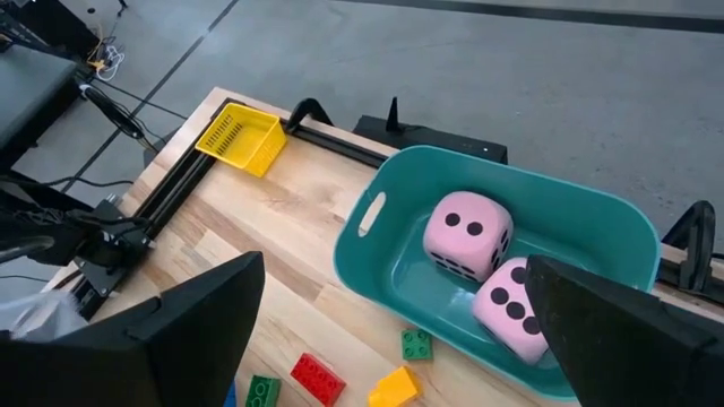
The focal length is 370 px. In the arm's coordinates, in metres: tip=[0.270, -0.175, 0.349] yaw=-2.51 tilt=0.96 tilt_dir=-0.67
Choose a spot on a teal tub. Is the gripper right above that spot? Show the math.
Teal tub: at (579, 225)
Where the gripper would land: (488, 385)
Error right in the image ≈ 0.121 m
Error up in the image ≈ 0.144 m
Image right, in the arm's axes = (cos(yaw), sin(yaw)) = (cos(-2.51), sin(-2.51)) = (-0.807, -0.590)
Image up, in the arm's axes = (-sin(yaw), cos(yaw)) = (0.590, -0.807)
Move = error right × image right + error up × image up = 0.121 × (-0.807, -0.590) + 0.144 × (0.590, -0.807) = (-0.013, -0.188) m
Target = tip + move = (0.270, -0.175) + (-0.013, -0.188) = (0.257, -0.363) m
Length of the move = √((-0.013)² + (-0.188)²) = 0.188 m
Lined up (within 0.02 m)? 0.188 ≥ 0.02, so no
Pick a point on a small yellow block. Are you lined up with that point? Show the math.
Small yellow block: at (398, 389)
Where the gripper would land: (488, 385)
Error right in the image ≈ -0.093 m
Error up in the image ≈ -0.004 m
Image right, in the arm's axes = (cos(yaw), sin(yaw)) = (cos(-2.51), sin(-2.51)) = (-0.807, -0.590)
Image up, in the arm's axes = (-sin(yaw), cos(yaw)) = (0.590, -0.807)
Move = error right × image right + error up × image up = -0.093 × (-0.807, -0.590) + (-0.004) × (0.590, -0.807) = (0.073, 0.058) m
Target = tip + move = (0.270, -0.175) + (0.073, 0.058) = (0.343, -0.117) m
Length of the move = √(0.073² + 0.058²) = 0.093 m
Lined up (within 0.02 m)? 0.093 ≥ 0.02, so no
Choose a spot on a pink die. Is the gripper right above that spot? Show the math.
Pink die: at (468, 231)
Where the gripper would land: (488, 385)
Error right in the image ≈ 0.009 m (measured parallel to the ground, though from here the point appears left of the landing spot)
Error up in the image ≈ 0.147 m
Image right, in the arm's axes = (cos(yaw), sin(yaw)) = (cos(-2.51), sin(-2.51)) = (-0.807, -0.590)
Image up, in the arm's axes = (-sin(yaw), cos(yaw)) = (0.590, -0.807)
Move = error right × image right + error up × image up = 0.009 × (-0.807, -0.590) + 0.147 × (0.590, -0.807) = (0.079, -0.124) m
Target = tip + move = (0.270, -0.175) + (0.079, -0.124) = (0.349, -0.299) m
Length of the move = √(0.079² + (-0.124)²) = 0.147 m
Lined up (within 0.02 m)? 0.147 ≥ 0.02, so no
